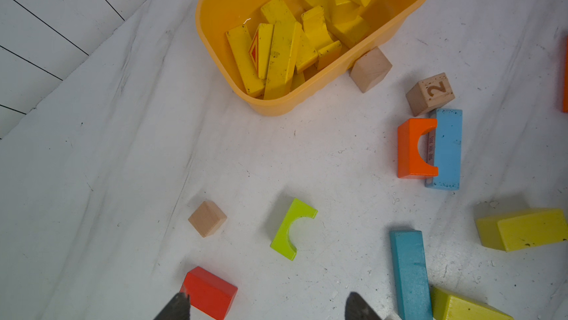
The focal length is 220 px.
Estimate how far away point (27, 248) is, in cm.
31.8
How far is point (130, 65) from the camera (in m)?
0.327
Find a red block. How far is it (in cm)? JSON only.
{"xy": [209, 292], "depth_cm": 25.2}
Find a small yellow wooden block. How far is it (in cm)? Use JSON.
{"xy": [238, 36], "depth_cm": 29.2}
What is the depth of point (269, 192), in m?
0.284
